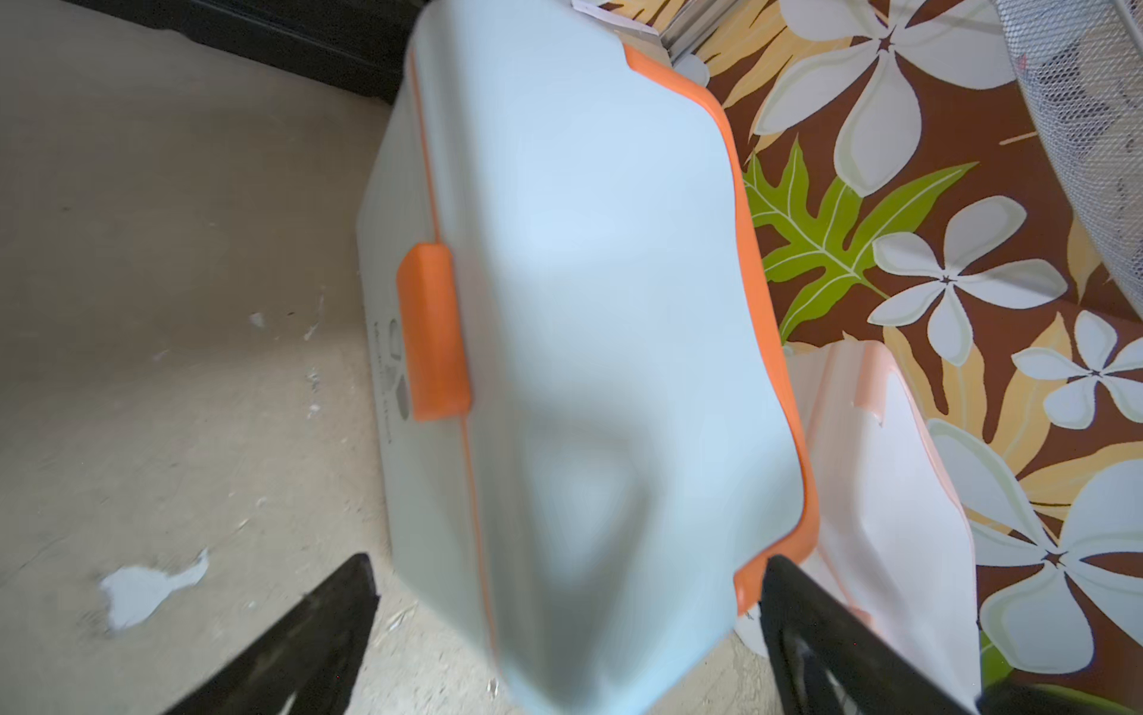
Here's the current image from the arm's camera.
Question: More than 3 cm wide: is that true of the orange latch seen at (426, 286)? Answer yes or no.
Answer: No.

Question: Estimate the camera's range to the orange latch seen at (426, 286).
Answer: 10.9 cm.

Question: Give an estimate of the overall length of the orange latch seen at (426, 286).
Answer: 4.5 cm.

